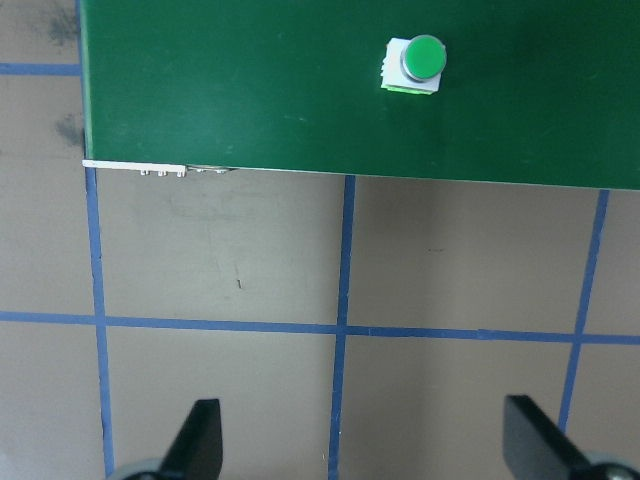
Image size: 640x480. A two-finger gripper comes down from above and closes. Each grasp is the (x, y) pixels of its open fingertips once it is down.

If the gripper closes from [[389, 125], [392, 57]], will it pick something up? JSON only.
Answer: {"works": false, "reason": "finger_hits_object"}

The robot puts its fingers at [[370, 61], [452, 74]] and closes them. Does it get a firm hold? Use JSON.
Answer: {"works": true}

